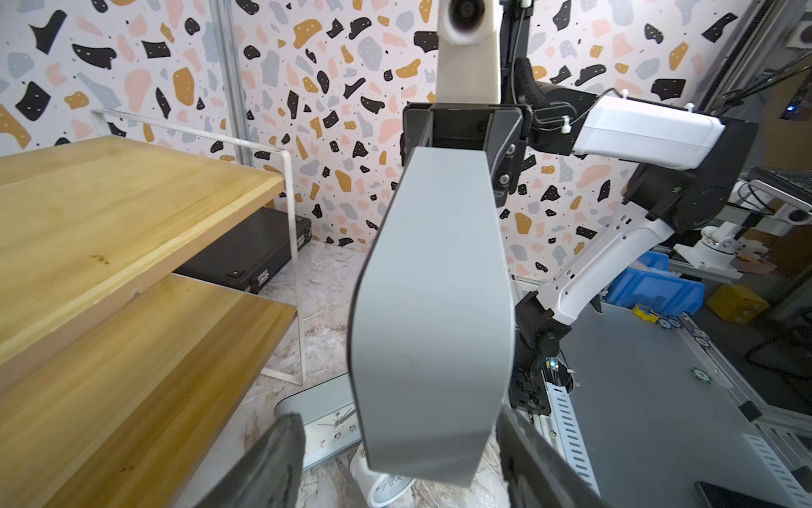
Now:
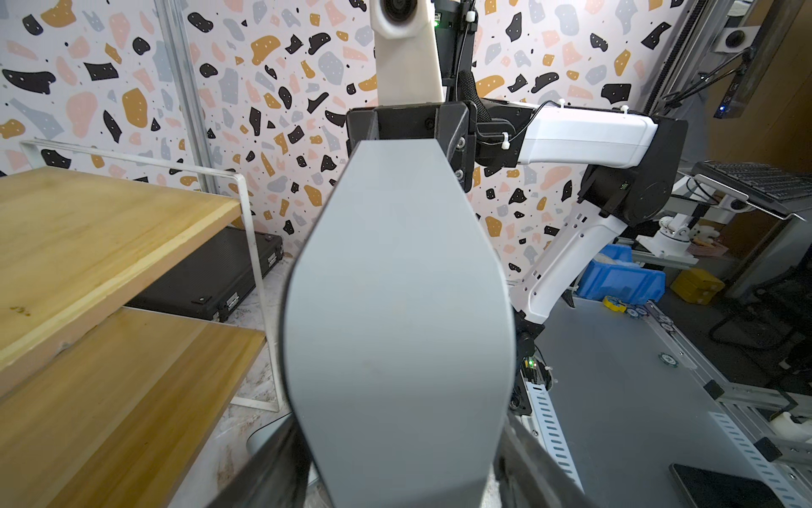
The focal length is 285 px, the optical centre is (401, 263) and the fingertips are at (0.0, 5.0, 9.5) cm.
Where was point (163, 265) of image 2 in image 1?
[217, 230]
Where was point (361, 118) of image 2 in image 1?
[417, 117]
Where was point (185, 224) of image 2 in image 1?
[235, 194]
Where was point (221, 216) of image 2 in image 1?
[268, 190]
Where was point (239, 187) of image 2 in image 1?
[283, 165]
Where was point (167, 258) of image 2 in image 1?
[221, 224]
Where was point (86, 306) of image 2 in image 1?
[155, 259]
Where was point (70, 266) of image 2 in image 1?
[139, 224]
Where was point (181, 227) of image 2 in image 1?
[232, 196]
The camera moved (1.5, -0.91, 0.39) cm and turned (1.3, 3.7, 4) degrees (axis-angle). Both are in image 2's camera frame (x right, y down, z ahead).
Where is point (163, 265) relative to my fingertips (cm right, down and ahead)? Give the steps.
Same point in image 1: (217, 230)
Lens distortion: small
Without the rotation = (217, 230) rotated by (-1.3, -3.7, -4) degrees = (188, 249)
Disparity in x = 188 − 163 = 25 px
Pixels from centre = 188 − 401 = -213 px
Depth = (focal length × move right − pixels from centre × move ahead) ÷ disparity = (285 × 1.5 − (-213) × 0.39) ÷ 25 = (427.5 − (-83.07)) ÷ 25 = 510.57 ÷ 25 = 20.4 cm
Right of the camera = (x − centre x) × depth ÷ focal length = (163 − 401) × 20.4 ÷ 285 = -17.0 cm
Down from the camera = (y − centre y) × depth ÷ focal length = (265 − 263) × 20.4 ÷ 285 = 0.1 cm
From the fingertips = (right, down, depth) − fingertips = (-17.0, 0.1, 20.4) − (0.0, 5.0, 9.5) = (-17.0, -4.9, 10.9) cm
Between the fingers? no
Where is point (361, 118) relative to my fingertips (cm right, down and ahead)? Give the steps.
Same point in image 1: (417, 117)
Lens distortion: small, but non-square pixels can throw off triangulation
Estimated depth ≈ 19.9 cm
Right of the camera ≈ -2.8 cm
Down from the camera ≈ -9.5 cm
From the fingertips = (right, down, depth) − fingertips = (-2.8, -9.5, 19.9) − (0.0, 5.0, 9.5) = (-2.8, -14.5, 10.4) cm
Between the fingers? no
